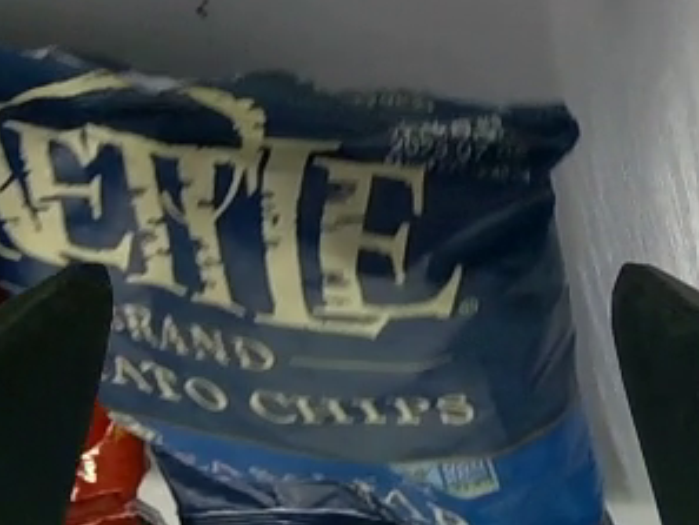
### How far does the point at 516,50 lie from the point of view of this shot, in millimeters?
About 159 millimeters from the camera.

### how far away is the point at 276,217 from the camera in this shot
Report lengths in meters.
That's 0.145 meters.

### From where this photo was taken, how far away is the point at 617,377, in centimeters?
Somewhere near 22.8 centimeters.

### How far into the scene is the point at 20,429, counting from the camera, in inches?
Looks like 4.5 inches.

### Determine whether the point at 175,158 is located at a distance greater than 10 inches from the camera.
nope

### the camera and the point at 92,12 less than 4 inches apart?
nope

